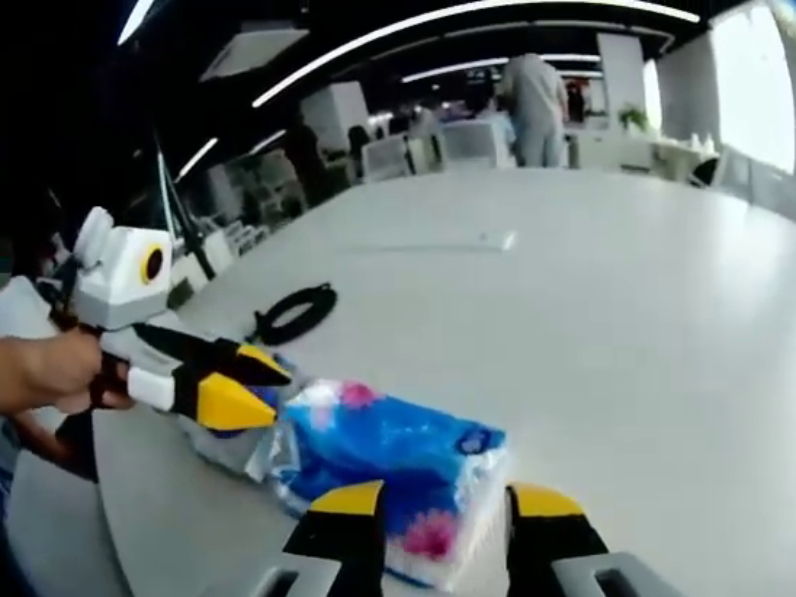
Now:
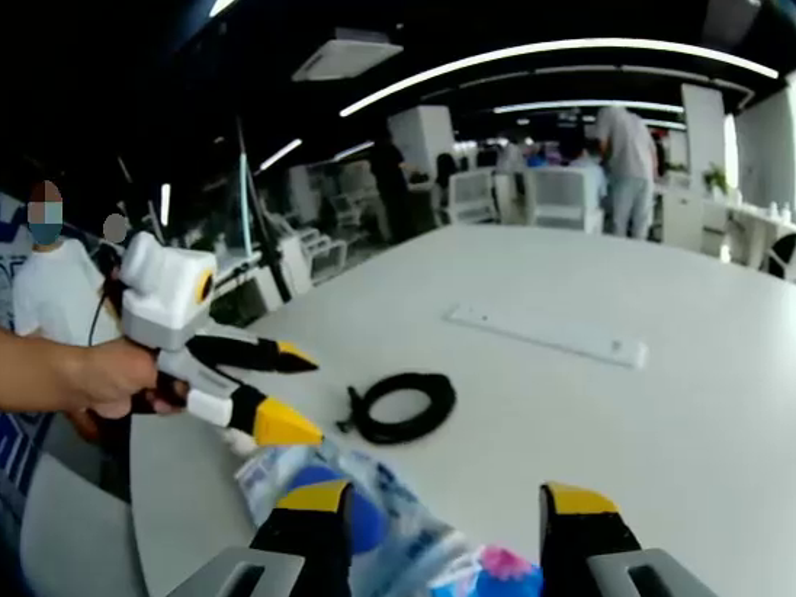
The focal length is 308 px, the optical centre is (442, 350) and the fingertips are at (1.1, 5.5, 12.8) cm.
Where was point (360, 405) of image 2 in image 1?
[264, 322]
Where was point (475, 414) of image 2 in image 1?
[363, 311]
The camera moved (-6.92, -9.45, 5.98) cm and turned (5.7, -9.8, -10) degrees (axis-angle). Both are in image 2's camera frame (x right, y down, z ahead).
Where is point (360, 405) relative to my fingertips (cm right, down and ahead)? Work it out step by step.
Match in image 1: (264, 322)
Lens distortion: too large to triangulate
Depth ≈ 32.1 cm
Right of the camera ≈ -8.8 cm
Down from the camera ≈ 6.0 cm
From the fingertips = (right, down, depth) - fingertips = (-8.8, 6.0, 32.1) - (1.1, 5.5, 12.8) = (-9.9, 0.5, 19.3) cm
Is that point where the fingertips would close? no
